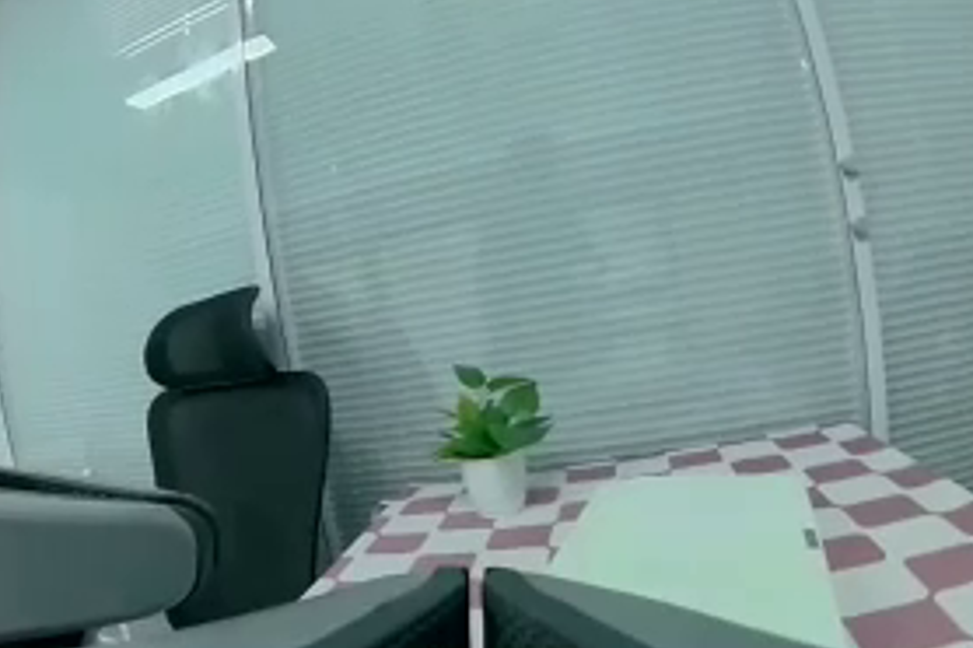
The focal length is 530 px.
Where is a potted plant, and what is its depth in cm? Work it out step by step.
Pixel: (502, 418)
Edge pixels: (478, 510), (507, 376)
Size in pixels = √((507 − 478)² + (510 − 376)²) = 137 px
Actual size ≈ 20.3 cm
Depth = focal length × actual size ÷ size in pixels = 530 × 20.3 ÷ 137 = 78.5 cm
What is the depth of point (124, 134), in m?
1.100
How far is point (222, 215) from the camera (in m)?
1.050
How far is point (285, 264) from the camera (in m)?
1.038
